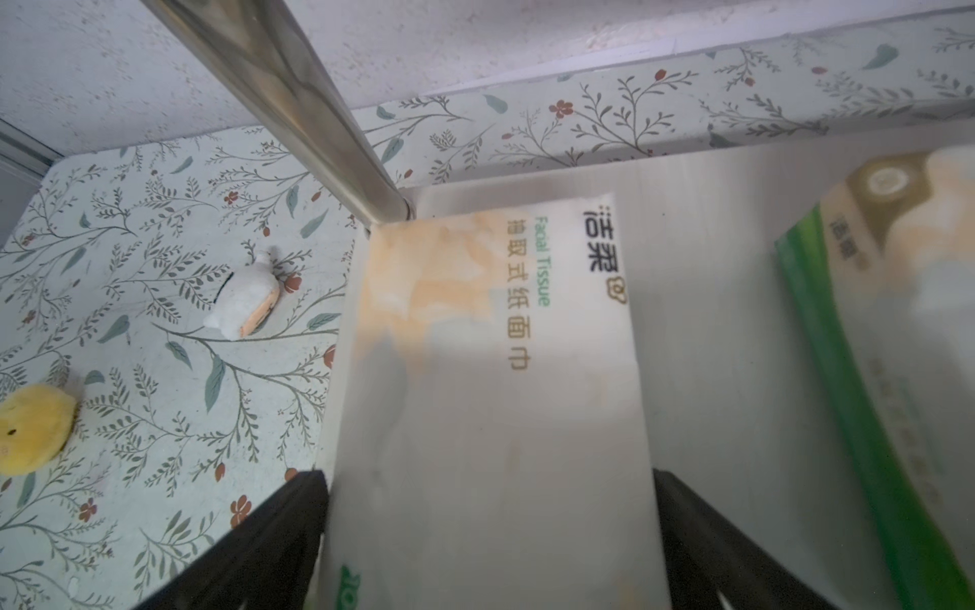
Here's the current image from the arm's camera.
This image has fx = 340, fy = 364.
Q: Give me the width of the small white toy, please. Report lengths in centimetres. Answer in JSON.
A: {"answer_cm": 3.8}
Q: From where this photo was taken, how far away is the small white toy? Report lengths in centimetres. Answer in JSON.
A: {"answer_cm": 25.4}
